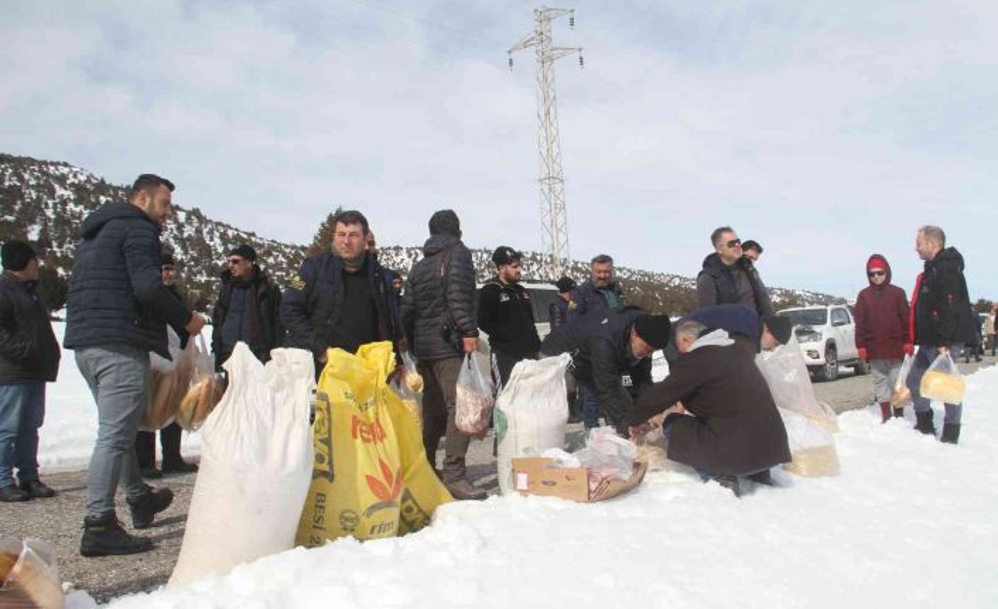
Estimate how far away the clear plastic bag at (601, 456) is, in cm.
381.1
